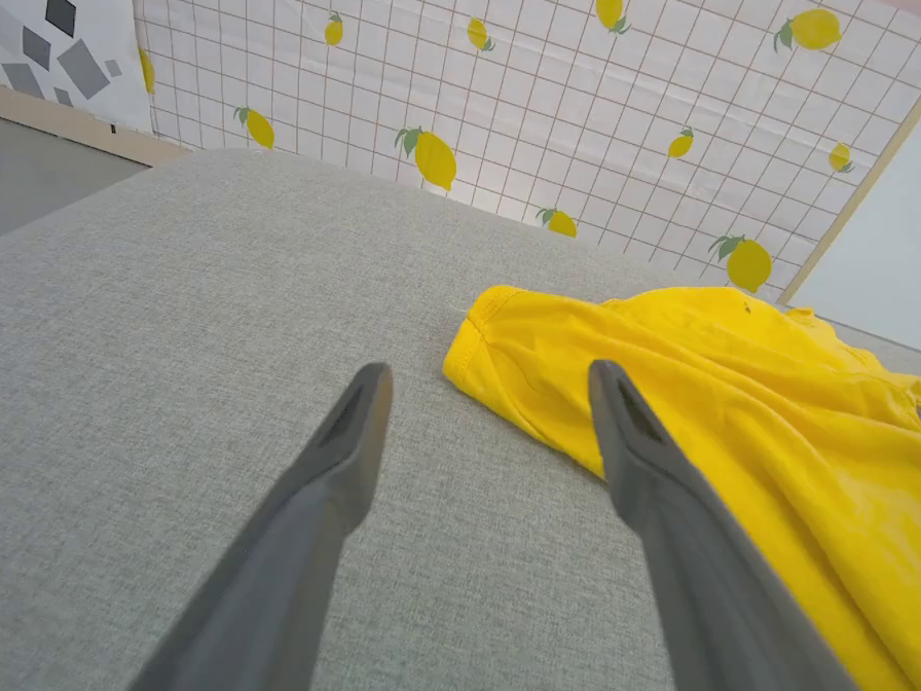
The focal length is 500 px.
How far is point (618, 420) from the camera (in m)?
0.09
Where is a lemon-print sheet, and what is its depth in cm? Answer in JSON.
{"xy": [661, 124], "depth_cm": 77.3}
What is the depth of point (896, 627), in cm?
15.6
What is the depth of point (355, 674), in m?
0.14
